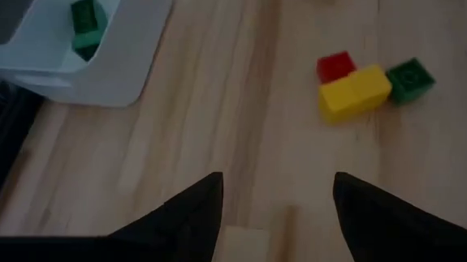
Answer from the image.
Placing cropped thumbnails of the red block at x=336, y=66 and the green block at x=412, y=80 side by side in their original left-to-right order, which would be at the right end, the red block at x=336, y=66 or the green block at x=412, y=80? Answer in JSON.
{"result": "the green block"}
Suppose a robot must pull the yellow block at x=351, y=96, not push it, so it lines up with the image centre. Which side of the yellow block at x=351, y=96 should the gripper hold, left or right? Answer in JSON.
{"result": "left"}
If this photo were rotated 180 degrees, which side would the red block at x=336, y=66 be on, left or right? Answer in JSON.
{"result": "left"}
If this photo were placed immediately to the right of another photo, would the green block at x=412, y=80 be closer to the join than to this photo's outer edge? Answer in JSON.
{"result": "no"}
